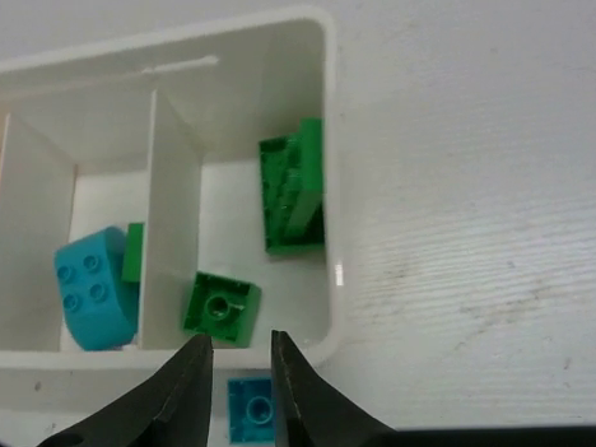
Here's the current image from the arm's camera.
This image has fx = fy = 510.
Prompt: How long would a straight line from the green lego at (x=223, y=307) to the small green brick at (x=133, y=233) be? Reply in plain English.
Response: About 2.4 inches apart.

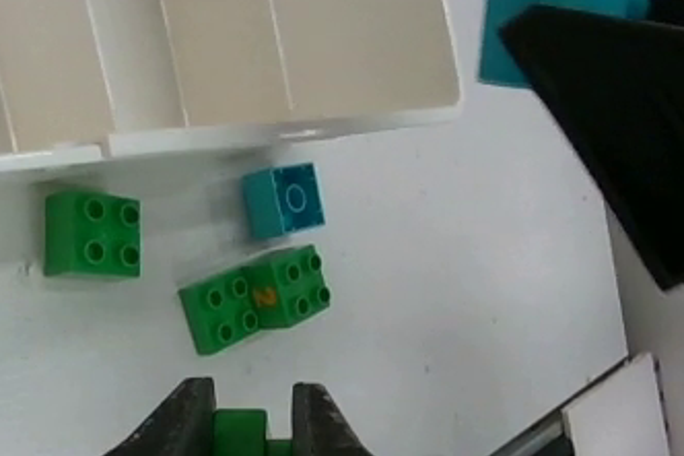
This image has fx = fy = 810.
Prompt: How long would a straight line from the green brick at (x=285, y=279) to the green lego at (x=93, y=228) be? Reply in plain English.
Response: About 3.7 inches apart.

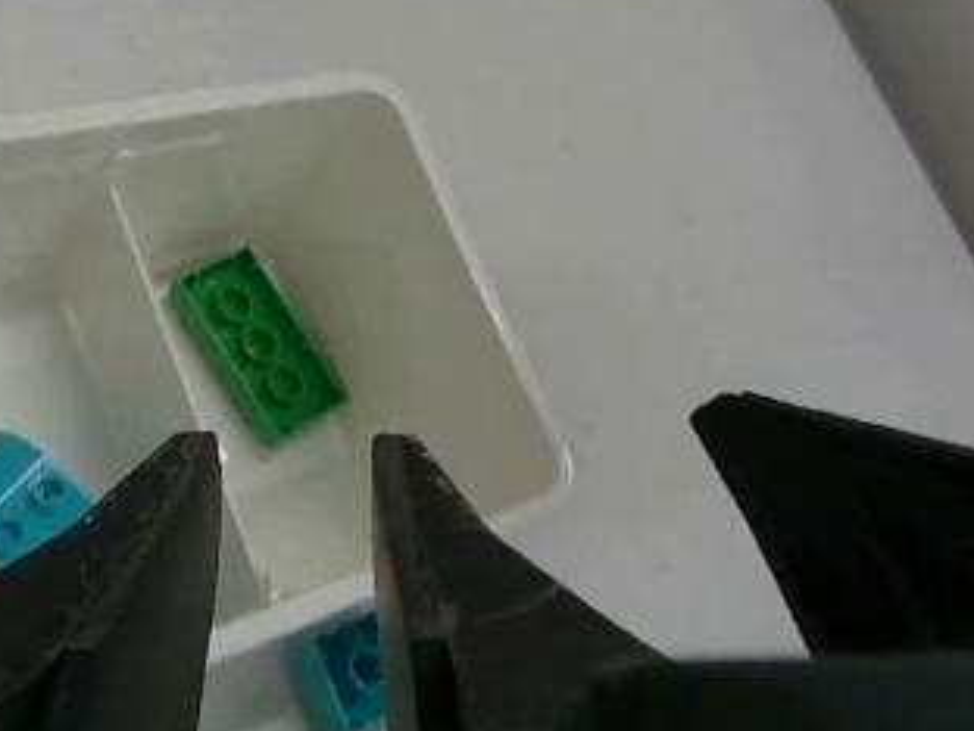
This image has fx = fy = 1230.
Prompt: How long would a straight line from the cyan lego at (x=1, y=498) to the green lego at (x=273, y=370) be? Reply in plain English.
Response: About 4.4 inches apart.

